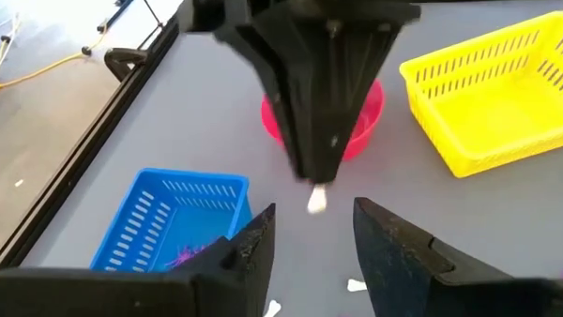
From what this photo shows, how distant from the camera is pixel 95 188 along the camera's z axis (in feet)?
1.175

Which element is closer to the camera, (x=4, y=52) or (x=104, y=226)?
(x=104, y=226)

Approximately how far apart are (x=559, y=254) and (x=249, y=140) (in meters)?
0.283

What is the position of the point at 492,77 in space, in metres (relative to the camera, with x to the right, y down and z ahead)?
(0.211, -0.081, 0.303)

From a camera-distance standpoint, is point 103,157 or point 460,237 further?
point 103,157

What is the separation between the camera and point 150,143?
1.239 ft

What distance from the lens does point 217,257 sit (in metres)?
0.062

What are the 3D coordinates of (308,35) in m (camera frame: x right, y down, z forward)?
(0.009, -0.043, 0.105)

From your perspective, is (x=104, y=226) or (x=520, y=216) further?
(x=104, y=226)

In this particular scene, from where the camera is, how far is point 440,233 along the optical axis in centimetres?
24.5

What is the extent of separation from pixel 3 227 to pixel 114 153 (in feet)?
5.392

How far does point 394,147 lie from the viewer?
11.72 inches

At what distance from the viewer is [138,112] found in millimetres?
414

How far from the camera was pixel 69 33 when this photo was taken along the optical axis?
2.491 metres

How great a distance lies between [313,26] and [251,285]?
0.085 m

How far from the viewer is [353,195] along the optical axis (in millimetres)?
281

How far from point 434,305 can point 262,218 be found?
0.148 ft

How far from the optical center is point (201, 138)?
0.362 metres

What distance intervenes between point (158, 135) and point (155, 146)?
17 millimetres

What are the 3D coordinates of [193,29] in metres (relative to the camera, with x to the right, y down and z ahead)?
(-0.046, -0.068, 0.160)

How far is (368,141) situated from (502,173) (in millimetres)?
116

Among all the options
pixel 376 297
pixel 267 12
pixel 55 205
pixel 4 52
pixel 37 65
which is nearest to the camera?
pixel 376 297

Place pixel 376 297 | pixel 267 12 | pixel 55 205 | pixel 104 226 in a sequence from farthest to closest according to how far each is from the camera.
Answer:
1. pixel 55 205
2. pixel 104 226
3. pixel 267 12
4. pixel 376 297
